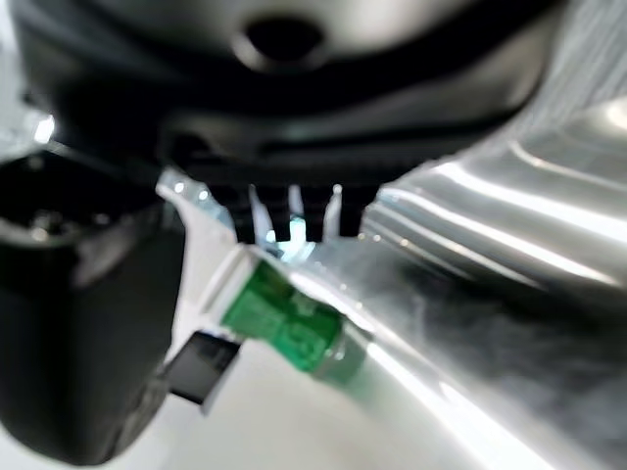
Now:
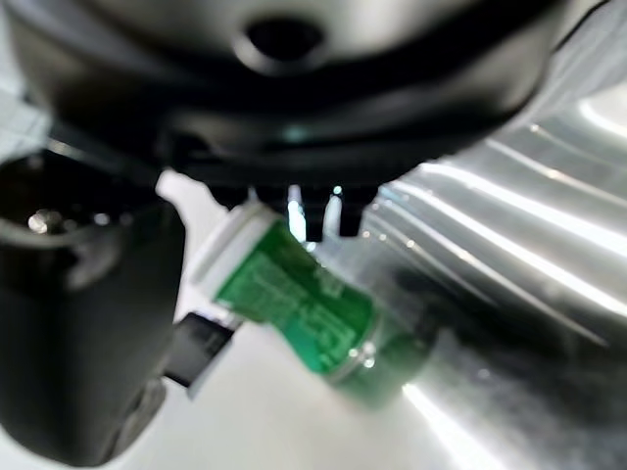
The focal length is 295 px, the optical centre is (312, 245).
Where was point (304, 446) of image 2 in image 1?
[309, 428]
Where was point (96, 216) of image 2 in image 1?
on the gripper
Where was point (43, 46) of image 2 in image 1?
on the gripper
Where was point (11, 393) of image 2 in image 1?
on the gripper
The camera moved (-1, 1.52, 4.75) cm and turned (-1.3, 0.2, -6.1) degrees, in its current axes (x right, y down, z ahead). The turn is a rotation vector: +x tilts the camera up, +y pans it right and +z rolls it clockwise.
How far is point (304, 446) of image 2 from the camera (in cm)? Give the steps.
Match in image 1: (309, 428)
Lens distortion: small
Corrected for the turn = (309, 428) rotated by (1.3, -0.2, 6.1) degrees = (289, 418)
Shift in y = 418 - 446 = -28 px
Pixels from centre = 418 - 245 = 173 px
Depth = (focal length * move down - pixels from centre * move ahead) / shift = (295 * 1.52 - 173 * 4.75) / (-28) = (448.4 - 821.75) / (-28) = -373.35 / (-28) = 13.3 cm
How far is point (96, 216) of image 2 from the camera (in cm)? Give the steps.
Match in image 1: it moves with the camera, so can't triangulate
Estimated depth ≈ 5.9 cm
